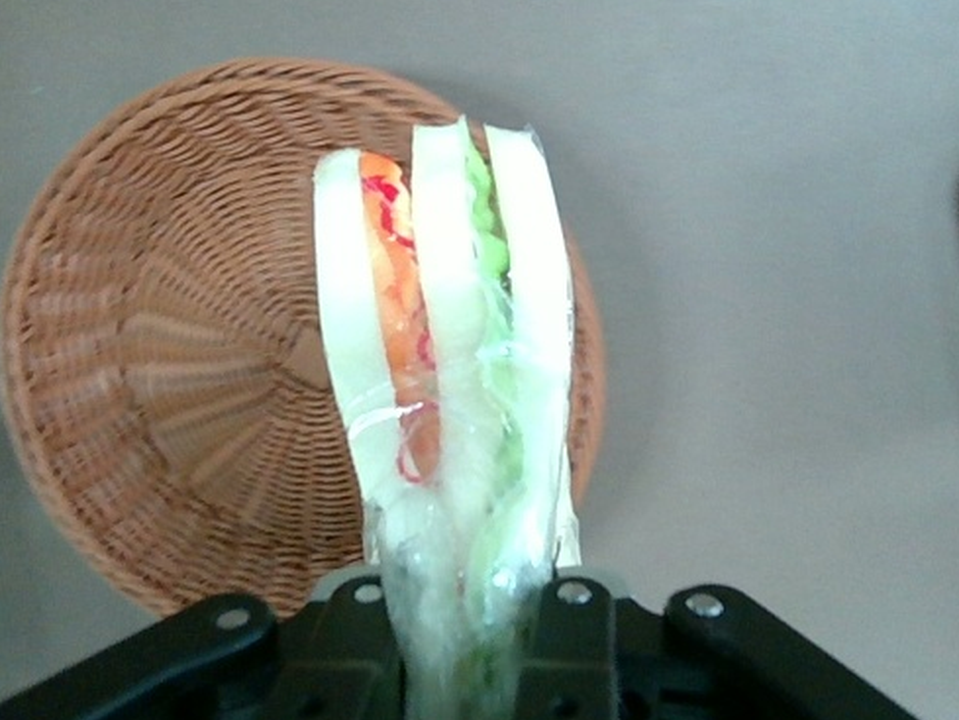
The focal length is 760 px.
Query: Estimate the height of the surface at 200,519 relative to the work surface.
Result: It's 1.9 cm up.
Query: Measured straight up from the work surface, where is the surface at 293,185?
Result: Its height is 1.7 cm.
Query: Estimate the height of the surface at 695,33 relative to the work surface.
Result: It's 0.0 cm up.
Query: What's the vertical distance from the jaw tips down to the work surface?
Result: I'd estimate 24.3 cm.
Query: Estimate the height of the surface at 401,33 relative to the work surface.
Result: Its height is 0.0 cm.
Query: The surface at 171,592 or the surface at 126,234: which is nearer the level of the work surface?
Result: It's the surface at 126,234.
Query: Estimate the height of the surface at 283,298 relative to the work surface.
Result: It's 1.6 cm up.
